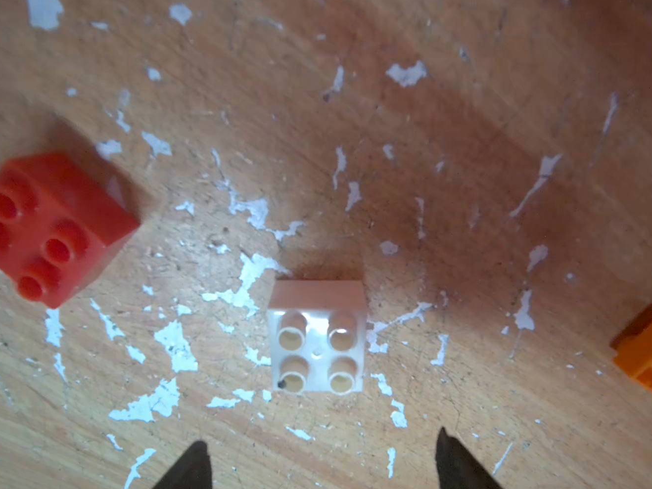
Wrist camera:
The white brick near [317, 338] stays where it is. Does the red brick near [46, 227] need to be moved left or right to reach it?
right
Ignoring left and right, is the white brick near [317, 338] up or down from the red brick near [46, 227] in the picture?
down
